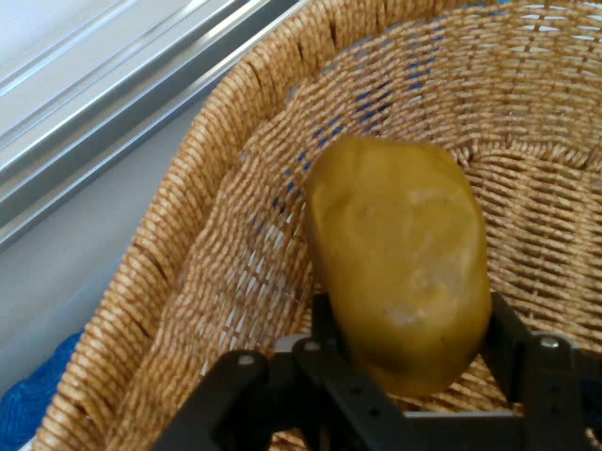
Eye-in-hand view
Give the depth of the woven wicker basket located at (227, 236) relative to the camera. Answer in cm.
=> Depth: 20.1 cm.
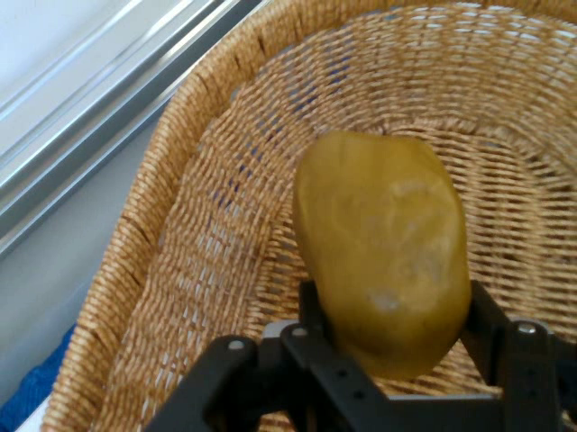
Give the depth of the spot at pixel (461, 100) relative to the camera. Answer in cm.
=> Depth: 29.4 cm.
